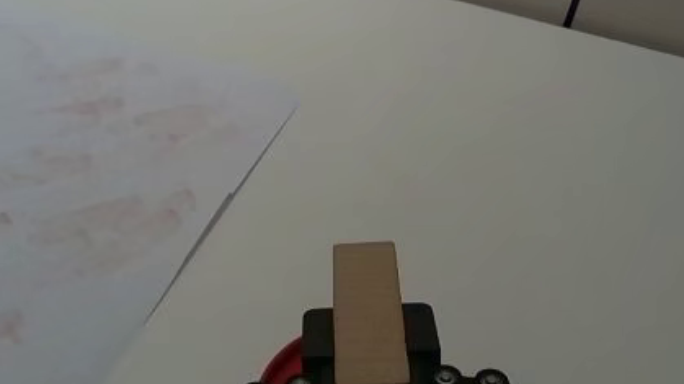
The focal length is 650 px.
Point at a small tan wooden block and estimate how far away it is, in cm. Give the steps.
Pixel: (373, 373)
Edge pixels: (335, 344), (404, 341)
Size in pixels = √((404 - 335)² + (344 - 341)²) = 69 px
Real size ≈ 1.7 cm
Distance = focal length × real size / size in pixels = 650 × 1.7 / 69 = 16.0 cm
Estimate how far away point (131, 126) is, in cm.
28.0
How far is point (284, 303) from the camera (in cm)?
22.2
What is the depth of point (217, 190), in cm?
25.9
